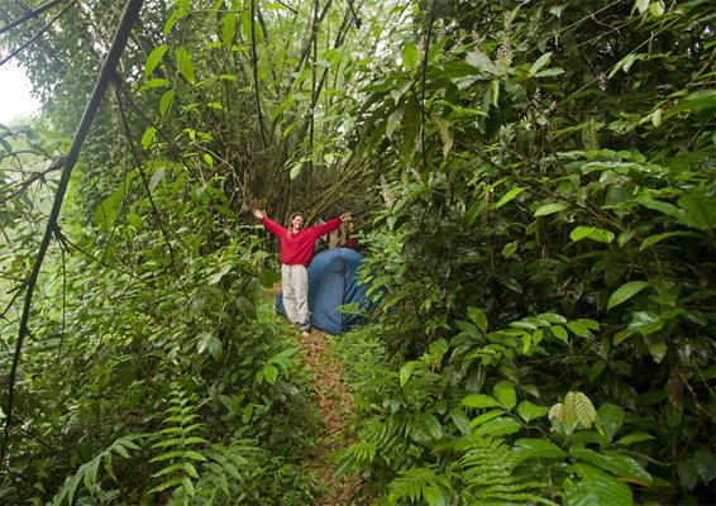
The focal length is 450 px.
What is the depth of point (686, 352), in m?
1.86
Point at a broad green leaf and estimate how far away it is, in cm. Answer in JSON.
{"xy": [614, 464], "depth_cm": 171.3}
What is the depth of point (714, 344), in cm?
189.0
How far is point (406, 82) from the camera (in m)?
1.93
